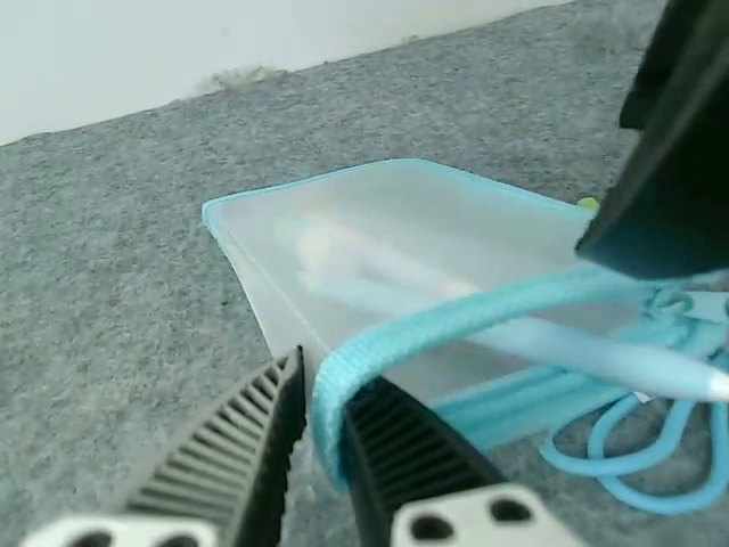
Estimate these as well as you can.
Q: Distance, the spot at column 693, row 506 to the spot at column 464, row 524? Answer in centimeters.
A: 15.5
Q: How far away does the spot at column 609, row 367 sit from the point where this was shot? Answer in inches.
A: 4.6
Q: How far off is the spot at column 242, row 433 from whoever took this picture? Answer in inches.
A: 3.7
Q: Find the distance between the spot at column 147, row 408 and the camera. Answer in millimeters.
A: 224
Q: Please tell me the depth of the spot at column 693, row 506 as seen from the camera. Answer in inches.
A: 7.0
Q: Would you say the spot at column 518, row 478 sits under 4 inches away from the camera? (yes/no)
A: No.
